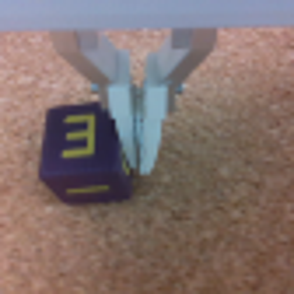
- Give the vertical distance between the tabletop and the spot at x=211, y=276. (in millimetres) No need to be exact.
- 0 millimetres
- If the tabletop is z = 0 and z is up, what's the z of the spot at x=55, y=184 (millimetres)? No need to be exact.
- 32 millimetres
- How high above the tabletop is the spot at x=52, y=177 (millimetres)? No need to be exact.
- 38 millimetres
